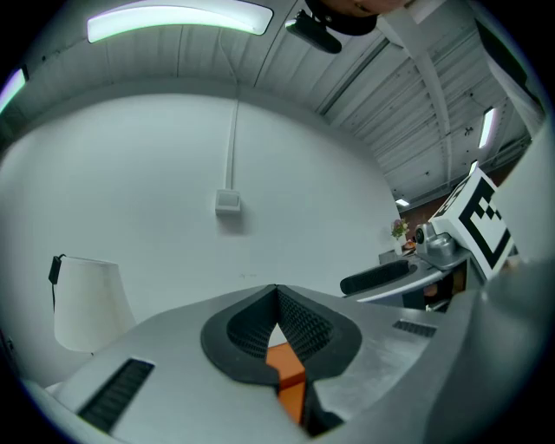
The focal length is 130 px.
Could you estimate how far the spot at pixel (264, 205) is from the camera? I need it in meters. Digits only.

0.558

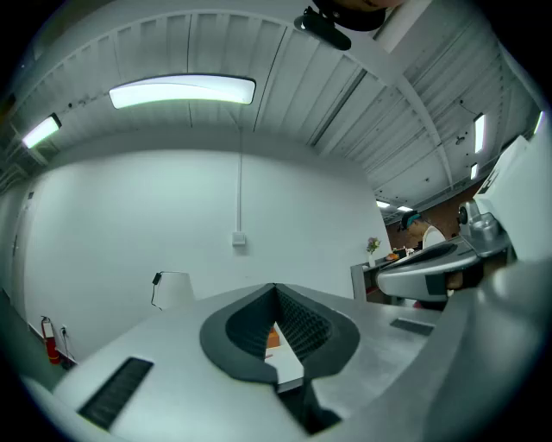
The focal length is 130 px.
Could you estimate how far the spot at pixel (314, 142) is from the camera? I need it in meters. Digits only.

1.713

